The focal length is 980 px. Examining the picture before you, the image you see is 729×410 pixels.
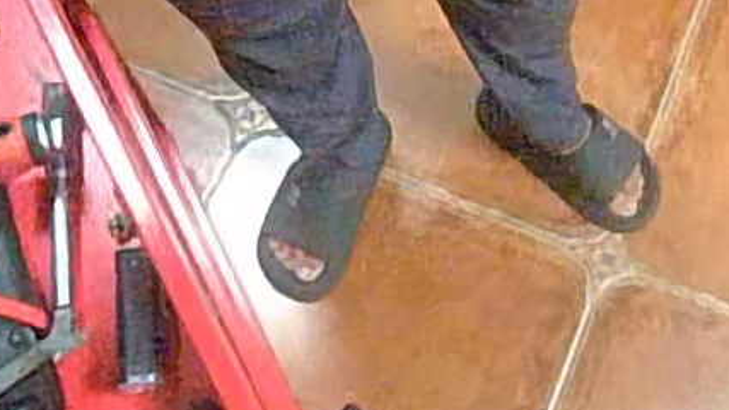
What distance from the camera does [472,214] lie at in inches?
47.03

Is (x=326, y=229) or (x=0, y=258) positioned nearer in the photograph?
(x=0, y=258)

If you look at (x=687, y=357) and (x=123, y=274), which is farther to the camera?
(x=687, y=357)

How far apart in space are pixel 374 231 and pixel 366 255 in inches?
1.22

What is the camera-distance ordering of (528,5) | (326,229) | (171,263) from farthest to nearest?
(326,229) → (528,5) → (171,263)

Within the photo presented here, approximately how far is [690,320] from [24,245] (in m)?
0.842

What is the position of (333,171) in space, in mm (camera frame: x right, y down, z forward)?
(-35, -38, 1118)

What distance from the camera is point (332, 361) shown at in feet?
3.803

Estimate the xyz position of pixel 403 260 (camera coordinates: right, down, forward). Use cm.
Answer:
(4.8, 6.7, 118.6)

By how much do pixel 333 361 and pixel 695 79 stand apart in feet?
1.913

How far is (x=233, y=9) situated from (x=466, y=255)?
1.750 feet

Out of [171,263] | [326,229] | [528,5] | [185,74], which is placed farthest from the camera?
[185,74]

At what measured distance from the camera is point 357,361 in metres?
1.158

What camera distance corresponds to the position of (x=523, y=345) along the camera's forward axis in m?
1.153

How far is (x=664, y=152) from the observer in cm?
121.6

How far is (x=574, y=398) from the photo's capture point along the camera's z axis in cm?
113.1

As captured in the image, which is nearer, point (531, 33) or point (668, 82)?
point (531, 33)

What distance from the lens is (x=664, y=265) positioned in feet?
3.835

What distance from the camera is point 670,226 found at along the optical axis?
3.880 ft

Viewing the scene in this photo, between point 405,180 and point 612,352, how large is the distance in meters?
0.320

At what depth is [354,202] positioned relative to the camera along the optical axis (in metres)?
1.152

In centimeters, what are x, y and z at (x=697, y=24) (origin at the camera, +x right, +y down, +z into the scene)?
(43.7, -23.6, 125.9)

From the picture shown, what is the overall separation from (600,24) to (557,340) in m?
0.416
